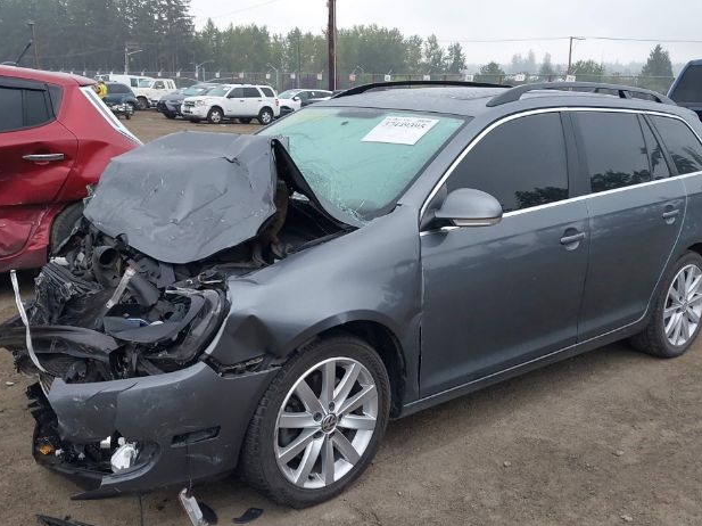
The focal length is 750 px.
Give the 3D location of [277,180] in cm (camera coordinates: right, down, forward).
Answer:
(-32, -36, 328)

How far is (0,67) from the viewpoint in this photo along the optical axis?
5.68 metres

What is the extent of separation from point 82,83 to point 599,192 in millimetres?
4168

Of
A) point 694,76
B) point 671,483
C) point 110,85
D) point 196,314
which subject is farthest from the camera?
point 110,85

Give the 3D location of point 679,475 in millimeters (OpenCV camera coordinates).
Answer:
(1554, 1003, 3507)

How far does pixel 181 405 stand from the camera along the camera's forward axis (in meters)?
2.69

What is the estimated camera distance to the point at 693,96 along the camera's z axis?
345 inches

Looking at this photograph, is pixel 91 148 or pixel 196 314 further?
pixel 91 148

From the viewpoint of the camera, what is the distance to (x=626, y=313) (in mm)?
4496

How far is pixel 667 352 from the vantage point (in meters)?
4.92

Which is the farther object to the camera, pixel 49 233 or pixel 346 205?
pixel 49 233

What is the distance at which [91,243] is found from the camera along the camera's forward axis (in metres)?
3.74

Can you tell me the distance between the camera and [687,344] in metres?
5.09

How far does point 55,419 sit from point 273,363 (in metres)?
1.01

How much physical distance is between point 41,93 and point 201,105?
1036 inches

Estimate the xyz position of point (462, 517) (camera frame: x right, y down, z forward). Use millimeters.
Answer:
(467, 1066, 3099)

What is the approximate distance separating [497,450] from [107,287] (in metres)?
2.04

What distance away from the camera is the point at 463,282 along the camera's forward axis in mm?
3466

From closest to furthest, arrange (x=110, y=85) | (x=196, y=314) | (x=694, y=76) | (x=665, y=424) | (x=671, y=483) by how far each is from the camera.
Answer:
1. (x=196, y=314)
2. (x=671, y=483)
3. (x=665, y=424)
4. (x=694, y=76)
5. (x=110, y=85)

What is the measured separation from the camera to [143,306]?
9.97 ft

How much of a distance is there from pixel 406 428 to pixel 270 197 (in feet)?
4.87

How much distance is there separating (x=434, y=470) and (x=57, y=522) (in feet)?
5.39

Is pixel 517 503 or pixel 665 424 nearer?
pixel 517 503
